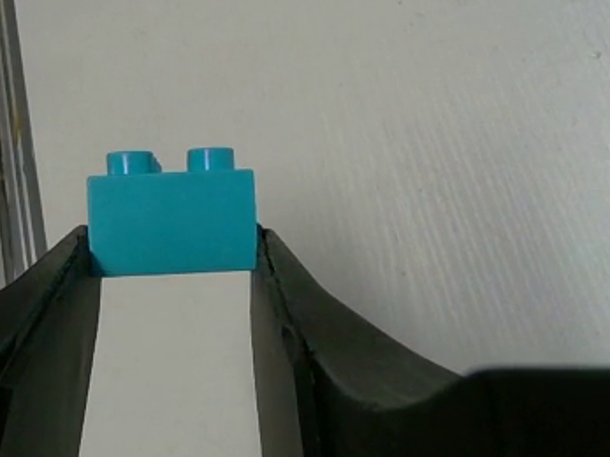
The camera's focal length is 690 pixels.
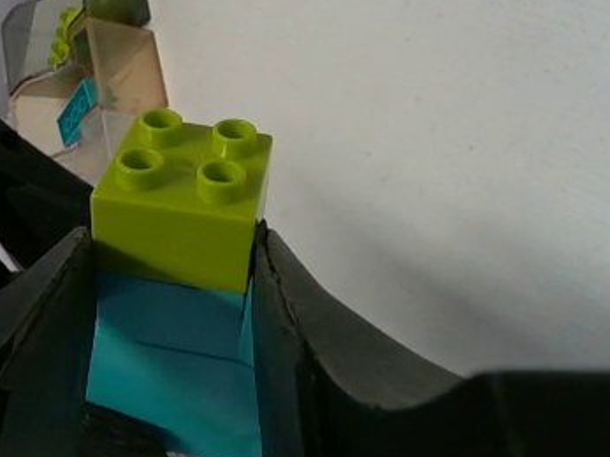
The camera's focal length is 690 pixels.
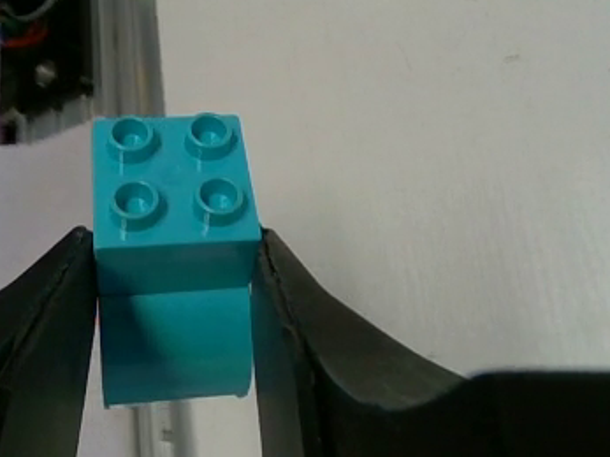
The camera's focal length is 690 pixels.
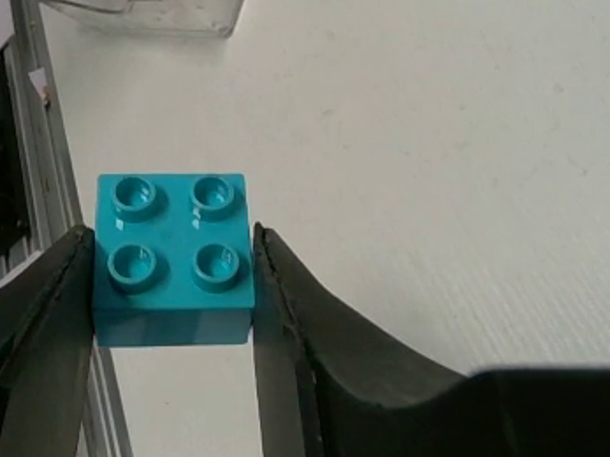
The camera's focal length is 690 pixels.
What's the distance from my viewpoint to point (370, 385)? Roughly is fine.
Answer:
~73 mm
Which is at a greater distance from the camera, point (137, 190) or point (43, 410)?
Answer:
Point (137, 190)
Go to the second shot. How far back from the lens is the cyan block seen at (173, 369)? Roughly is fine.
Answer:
~157 mm
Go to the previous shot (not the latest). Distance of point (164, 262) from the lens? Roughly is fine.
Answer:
~130 mm
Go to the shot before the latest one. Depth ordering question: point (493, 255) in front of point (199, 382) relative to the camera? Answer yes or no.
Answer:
No
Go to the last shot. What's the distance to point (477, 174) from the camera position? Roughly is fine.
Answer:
~334 mm
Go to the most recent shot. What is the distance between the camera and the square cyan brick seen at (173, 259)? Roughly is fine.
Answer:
~132 mm
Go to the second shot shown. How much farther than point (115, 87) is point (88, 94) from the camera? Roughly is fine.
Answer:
~76 mm
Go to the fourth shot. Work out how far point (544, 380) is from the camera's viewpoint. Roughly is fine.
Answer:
~37 mm
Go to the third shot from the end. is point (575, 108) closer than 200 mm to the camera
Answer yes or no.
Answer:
No
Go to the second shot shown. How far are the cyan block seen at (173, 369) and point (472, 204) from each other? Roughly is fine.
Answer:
~236 mm
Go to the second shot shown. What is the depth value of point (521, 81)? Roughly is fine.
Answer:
~339 mm
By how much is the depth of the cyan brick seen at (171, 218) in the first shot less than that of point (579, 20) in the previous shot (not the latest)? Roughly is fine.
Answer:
200 mm
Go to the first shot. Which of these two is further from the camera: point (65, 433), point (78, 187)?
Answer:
Point (78, 187)
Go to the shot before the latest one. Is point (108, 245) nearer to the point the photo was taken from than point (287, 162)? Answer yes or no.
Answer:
Yes
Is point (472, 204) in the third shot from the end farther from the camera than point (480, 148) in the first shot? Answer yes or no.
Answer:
Yes
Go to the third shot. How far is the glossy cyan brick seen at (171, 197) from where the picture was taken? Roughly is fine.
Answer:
~133 mm
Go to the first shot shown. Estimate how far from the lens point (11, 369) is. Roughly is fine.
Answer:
~77 mm
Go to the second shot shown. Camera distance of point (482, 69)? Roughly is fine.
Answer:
~352 mm
